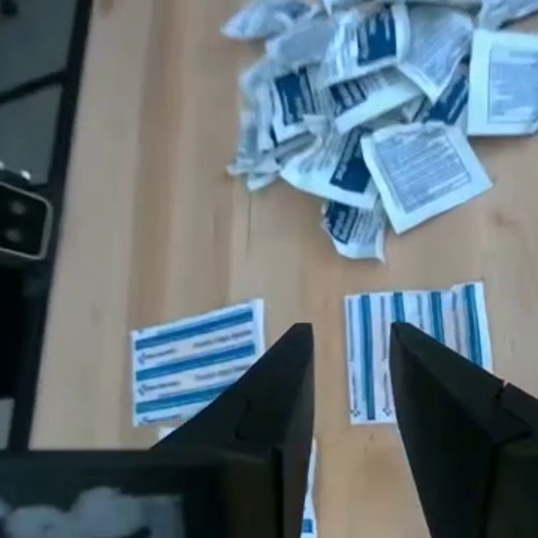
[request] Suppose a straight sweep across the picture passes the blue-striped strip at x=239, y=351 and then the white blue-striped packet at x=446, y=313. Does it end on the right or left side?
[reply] right
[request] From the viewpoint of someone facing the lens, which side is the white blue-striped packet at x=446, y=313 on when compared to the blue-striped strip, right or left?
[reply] left
